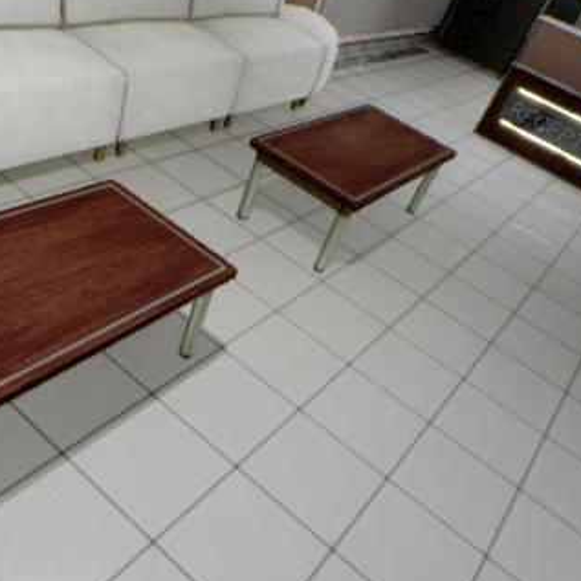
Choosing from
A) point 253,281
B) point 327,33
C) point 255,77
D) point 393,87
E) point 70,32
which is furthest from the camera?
point 393,87

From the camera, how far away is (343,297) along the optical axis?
3634 mm

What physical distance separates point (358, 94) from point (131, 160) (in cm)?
352

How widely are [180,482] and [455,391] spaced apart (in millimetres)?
1713

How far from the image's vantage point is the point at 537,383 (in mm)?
3616

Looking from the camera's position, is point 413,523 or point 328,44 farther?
point 328,44

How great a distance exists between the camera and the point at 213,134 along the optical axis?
15.8ft

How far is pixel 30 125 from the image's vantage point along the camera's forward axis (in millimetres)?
3190

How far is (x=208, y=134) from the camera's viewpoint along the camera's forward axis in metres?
4.79

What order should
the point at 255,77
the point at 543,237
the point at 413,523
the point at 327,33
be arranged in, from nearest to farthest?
1. the point at 413,523
2. the point at 255,77
3. the point at 543,237
4. the point at 327,33

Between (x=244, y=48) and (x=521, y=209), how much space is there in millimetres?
2868

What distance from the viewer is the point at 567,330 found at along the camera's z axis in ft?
13.9

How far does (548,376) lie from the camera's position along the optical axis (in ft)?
12.2

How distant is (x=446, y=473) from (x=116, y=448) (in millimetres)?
1537

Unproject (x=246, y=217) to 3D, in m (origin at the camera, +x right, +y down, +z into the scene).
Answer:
(-0.31, -0.46, 3.94)

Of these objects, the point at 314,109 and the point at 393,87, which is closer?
the point at 314,109

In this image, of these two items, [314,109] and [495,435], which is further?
[314,109]

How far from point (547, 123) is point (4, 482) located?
635 cm

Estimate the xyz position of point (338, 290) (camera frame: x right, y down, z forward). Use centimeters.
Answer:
(27, 2, 368)

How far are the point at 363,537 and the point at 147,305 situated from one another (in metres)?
1.27

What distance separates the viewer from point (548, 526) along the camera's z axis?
2.74 meters

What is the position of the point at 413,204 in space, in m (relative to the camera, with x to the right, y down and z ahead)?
(0.92, -0.64, 4.82)

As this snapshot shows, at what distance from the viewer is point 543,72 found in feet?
21.3
